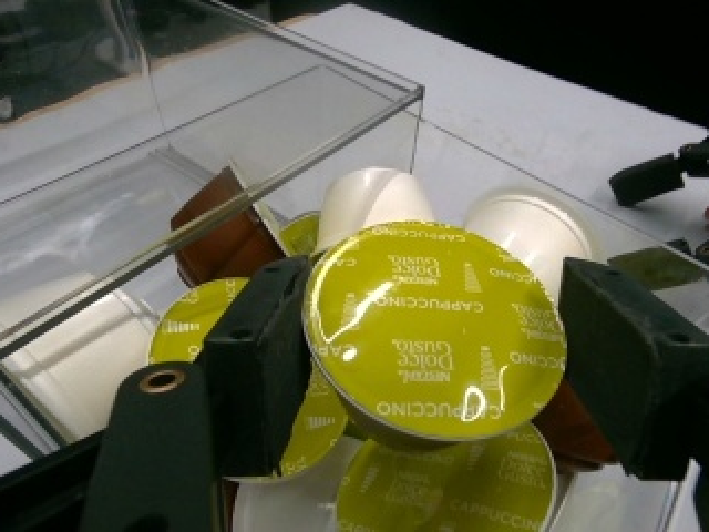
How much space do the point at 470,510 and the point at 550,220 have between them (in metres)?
0.098

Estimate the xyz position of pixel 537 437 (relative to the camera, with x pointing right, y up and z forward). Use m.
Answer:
(0.044, -0.041, 0.111)

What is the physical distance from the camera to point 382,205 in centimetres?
16.7

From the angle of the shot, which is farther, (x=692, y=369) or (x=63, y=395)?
(x=63, y=395)

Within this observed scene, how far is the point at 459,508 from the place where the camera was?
10.4 cm

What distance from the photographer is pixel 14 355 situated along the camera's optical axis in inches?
4.39

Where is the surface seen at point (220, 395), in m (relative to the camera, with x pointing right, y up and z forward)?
(-0.019, -0.019, 0.072)

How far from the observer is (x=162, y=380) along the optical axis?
0.068 metres

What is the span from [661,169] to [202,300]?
0.312 meters

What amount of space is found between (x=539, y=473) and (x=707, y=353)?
2.07 inches

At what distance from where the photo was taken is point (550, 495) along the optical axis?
0.326 feet

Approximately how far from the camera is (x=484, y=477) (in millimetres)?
108

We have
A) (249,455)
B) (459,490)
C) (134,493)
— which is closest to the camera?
(134,493)

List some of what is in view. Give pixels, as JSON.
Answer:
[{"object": "yellow-green foil-lidded capsule", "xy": [433, 329]}, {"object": "brown capsule", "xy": [222, 227]}]

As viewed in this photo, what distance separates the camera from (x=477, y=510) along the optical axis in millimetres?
102

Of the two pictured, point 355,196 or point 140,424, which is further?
point 355,196

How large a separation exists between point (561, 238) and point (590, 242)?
0.012m

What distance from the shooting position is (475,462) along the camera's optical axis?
0.366 ft
